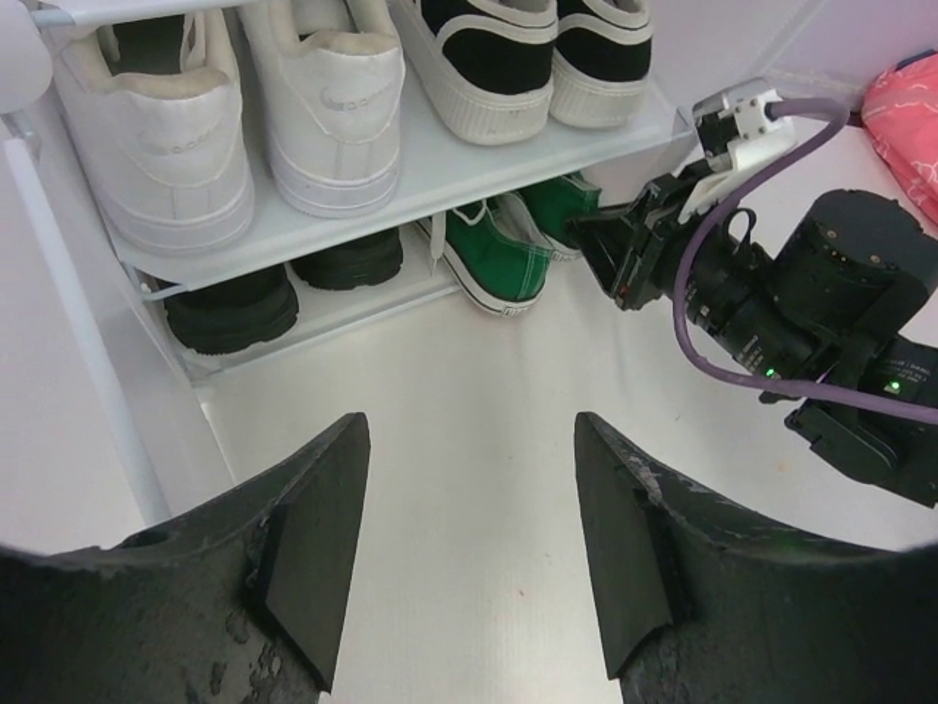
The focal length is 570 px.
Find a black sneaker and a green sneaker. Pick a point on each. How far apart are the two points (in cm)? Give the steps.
Black sneaker: at (479, 55), depth ≈ 34.1 cm
Green sneaker: at (500, 267), depth ≈ 47.1 cm
Offset across the image ≈ 11.0 cm
Depth offset = 47.1 − 34.1 = 13.0 cm
Total distance = √(offset across the image² + depth offset²) = √(11.0² + 13.0²) = 17.0 cm
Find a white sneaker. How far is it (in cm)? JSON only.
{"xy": [330, 65], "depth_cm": 24.1}
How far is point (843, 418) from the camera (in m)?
0.312
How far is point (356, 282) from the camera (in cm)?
45.3
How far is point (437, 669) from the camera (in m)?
0.403
